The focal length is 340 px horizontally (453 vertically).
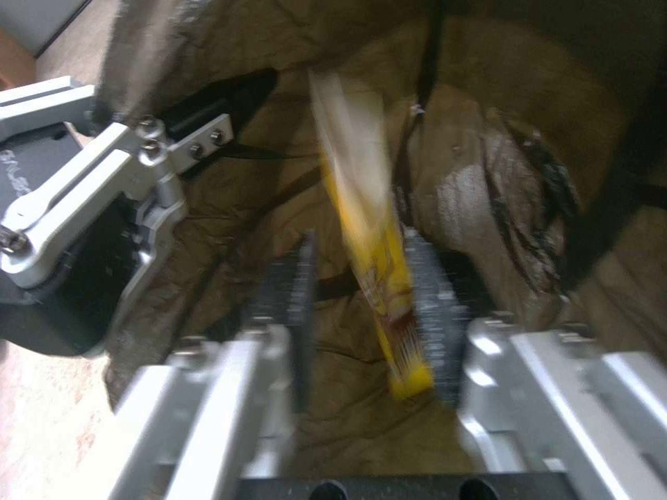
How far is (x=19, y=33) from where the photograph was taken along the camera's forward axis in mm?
1373

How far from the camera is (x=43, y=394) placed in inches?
30.90

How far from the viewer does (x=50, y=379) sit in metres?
0.791
